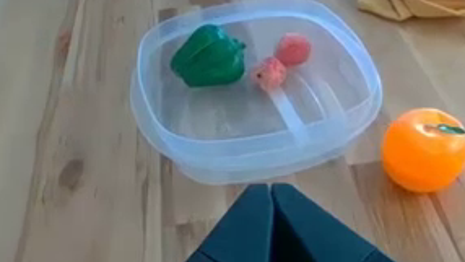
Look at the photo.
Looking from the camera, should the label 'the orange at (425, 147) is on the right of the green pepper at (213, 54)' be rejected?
No.
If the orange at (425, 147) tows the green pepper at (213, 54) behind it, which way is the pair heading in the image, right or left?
Right.
